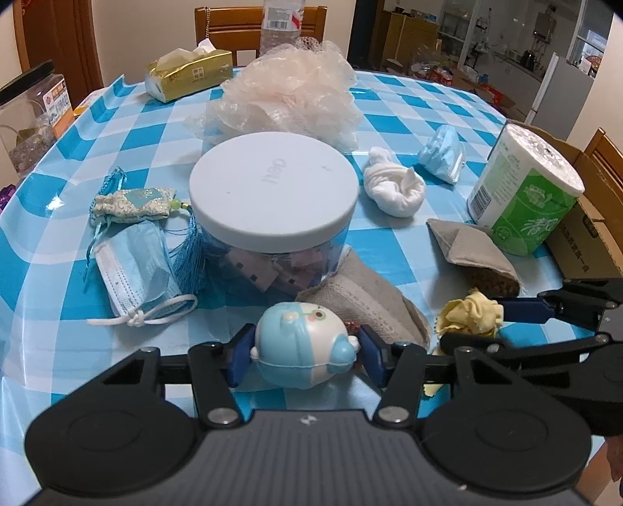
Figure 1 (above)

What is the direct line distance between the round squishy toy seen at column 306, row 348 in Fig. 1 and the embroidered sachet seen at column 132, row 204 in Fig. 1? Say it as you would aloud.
eighteen centimetres
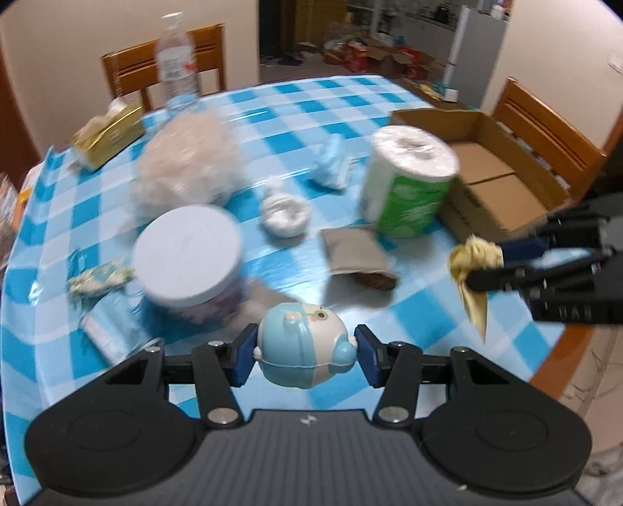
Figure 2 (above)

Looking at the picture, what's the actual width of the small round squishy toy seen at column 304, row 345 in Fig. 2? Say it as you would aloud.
five centimetres
